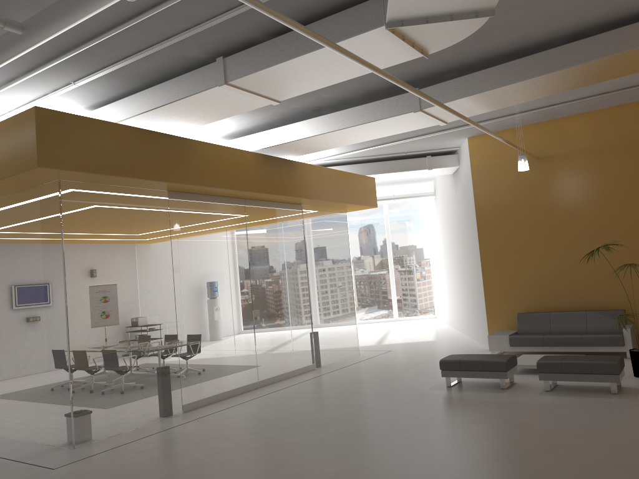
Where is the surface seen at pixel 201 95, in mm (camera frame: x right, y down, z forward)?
(-1425, -1741, 6670)

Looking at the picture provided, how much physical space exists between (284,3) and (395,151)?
24.4ft

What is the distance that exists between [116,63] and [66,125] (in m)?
0.93

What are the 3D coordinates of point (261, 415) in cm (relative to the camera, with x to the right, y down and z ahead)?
(-78, 239, 751)

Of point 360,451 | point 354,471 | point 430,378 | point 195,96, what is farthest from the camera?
point 430,378

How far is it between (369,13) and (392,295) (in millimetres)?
15151

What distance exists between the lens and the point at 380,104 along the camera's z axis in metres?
8.11

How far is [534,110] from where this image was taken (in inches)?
395

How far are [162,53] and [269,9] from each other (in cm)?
274

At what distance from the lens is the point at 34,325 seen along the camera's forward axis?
7.14 metres

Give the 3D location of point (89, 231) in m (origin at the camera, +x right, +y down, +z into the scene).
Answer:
(-2.97, -0.11, 7.14)

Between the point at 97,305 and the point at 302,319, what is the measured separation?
4.48 meters

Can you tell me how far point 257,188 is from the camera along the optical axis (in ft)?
30.4

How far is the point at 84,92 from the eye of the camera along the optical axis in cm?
733

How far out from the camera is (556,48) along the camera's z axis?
22.2 ft

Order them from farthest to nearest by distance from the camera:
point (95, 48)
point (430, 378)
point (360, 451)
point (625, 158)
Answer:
point (625, 158) → point (430, 378) → point (95, 48) → point (360, 451)

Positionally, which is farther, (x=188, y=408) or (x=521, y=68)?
(x=188, y=408)

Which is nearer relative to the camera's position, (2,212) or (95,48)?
(95,48)

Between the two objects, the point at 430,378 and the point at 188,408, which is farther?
the point at 430,378

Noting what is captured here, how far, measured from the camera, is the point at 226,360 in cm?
892

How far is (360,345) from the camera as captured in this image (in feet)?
45.6

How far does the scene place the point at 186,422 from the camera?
749cm

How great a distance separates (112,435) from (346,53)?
5.51m
